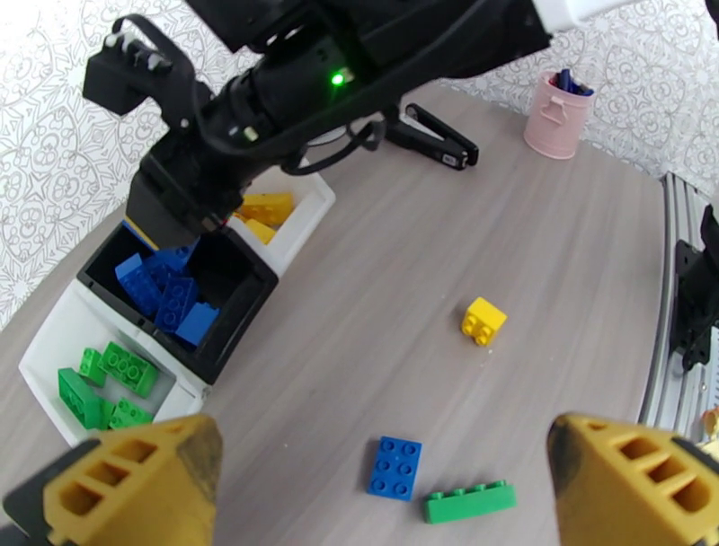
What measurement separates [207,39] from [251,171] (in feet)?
1.531

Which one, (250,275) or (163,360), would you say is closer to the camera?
(163,360)

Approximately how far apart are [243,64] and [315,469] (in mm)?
632

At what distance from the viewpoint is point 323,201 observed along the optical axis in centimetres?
40.1

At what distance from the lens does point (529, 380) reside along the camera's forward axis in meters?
0.305

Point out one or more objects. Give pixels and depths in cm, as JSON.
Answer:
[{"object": "blue lego", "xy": [395, 467], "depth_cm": 24.5}]

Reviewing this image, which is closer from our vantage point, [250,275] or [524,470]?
[524,470]

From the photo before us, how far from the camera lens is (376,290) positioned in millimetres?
368

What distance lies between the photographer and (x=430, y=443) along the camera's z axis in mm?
274

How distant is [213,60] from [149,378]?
0.505m

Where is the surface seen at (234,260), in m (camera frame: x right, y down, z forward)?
(-0.135, 0.000, 0.338)

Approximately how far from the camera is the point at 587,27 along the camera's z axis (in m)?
0.476

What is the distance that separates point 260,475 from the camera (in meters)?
0.252

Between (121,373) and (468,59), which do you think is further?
(121,373)

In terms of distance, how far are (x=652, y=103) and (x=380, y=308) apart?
0.615 meters

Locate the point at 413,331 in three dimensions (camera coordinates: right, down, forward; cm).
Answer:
(3.3, 6.4, 34.0)

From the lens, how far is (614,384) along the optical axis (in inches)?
11.60

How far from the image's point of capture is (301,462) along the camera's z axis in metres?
0.262
